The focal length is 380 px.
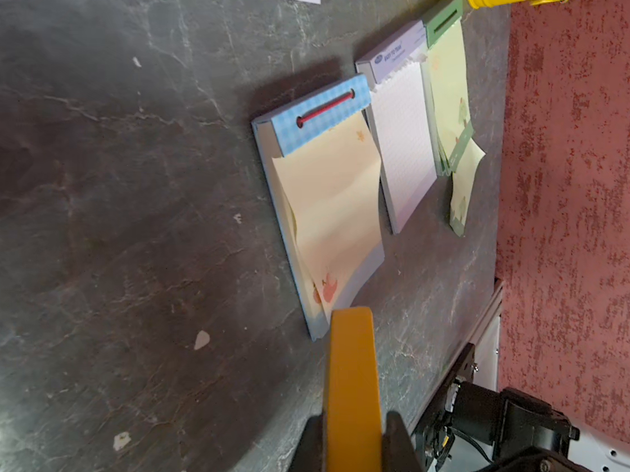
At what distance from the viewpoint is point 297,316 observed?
25.4 centimetres

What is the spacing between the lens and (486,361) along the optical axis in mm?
692

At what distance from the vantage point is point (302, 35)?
22.2 centimetres

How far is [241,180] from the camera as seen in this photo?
0.664ft

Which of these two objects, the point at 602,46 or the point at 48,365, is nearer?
the point at 48,365

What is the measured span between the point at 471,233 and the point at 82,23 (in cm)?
51.3

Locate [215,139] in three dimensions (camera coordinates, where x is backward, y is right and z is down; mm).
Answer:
(-188, -47, -44)

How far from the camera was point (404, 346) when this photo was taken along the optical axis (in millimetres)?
397

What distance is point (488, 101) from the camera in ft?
1.71

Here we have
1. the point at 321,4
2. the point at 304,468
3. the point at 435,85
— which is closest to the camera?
the point at 304,468

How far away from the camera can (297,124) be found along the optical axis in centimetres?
20.2

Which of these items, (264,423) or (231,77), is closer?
(231,77)

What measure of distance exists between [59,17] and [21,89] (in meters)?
0.03

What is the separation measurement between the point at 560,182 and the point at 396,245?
0.46 m

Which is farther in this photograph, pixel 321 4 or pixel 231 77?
pixel 321 4

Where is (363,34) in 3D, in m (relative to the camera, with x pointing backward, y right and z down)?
(-0.269, 0.036, -0.138)

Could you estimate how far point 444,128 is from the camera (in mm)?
369

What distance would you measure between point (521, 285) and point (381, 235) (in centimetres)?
53.8

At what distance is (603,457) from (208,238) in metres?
0.48

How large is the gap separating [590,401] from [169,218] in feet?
2.80

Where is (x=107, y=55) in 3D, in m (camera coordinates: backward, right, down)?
(-0.148, -0.076, -0.063)

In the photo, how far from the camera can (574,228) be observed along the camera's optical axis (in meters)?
0.64

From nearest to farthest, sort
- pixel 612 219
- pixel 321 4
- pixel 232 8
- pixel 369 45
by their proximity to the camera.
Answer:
pixel 232 8, pixel 321 4, pixel 369 45, pixel 612 219
